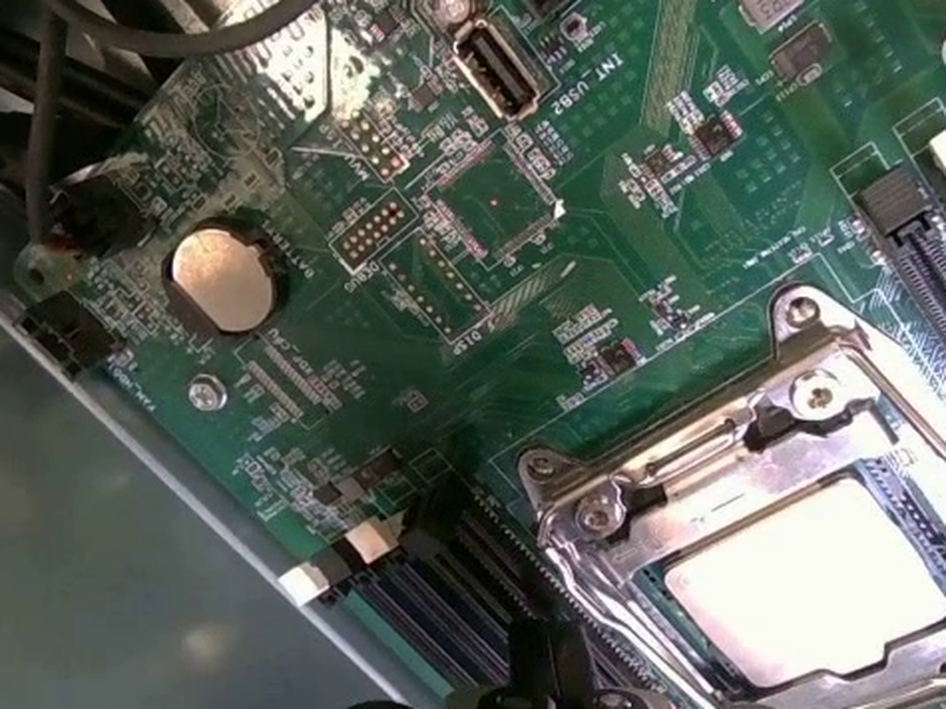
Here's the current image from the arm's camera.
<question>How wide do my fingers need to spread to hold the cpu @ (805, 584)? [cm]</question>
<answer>4.2</answer>
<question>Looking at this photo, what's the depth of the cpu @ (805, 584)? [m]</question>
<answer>0.149</answer>
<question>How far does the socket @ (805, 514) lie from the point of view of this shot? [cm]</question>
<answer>14.2</answer>
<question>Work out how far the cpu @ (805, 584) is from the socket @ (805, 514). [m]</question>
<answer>0.016</answer>
